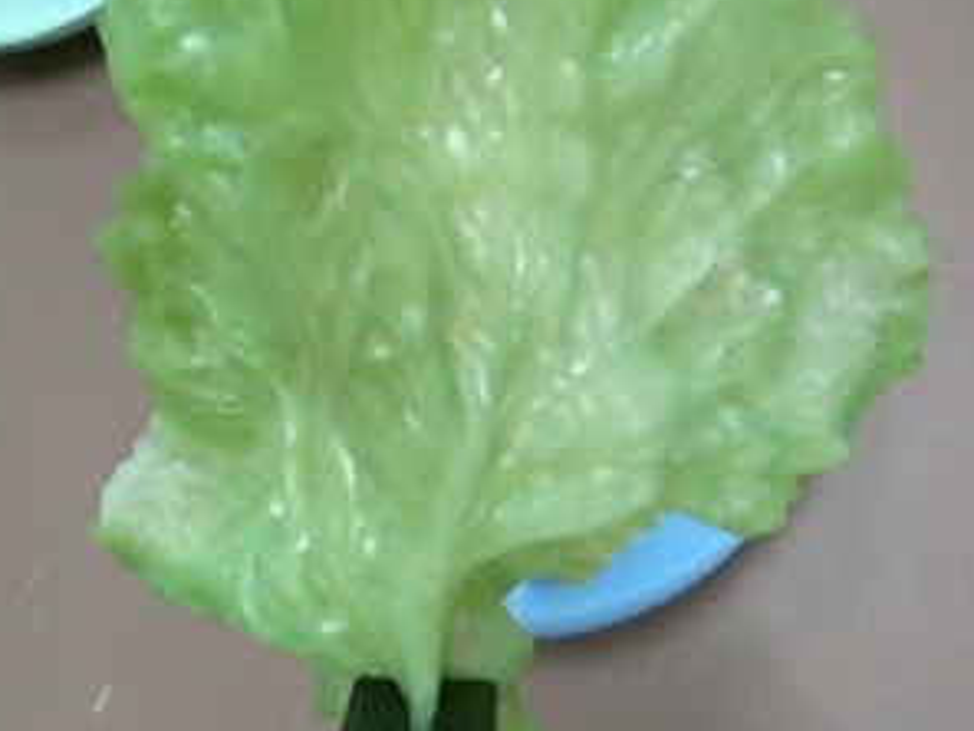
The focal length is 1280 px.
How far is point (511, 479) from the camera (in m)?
0.142
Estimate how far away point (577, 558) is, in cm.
14.8
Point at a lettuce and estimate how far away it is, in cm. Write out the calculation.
Location: (518, 242)
Edges: (108, 260), (924, 265)
Size in pixels = √((924 − 108)² + (265 − 260)²) = 816 px
Actual size ≈ 9.5 cm
Depth = focal length × actual size ÷ size in pixels = 1280 × 9.5 ÷ 816 = 14.9 cm
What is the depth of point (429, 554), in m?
0.141
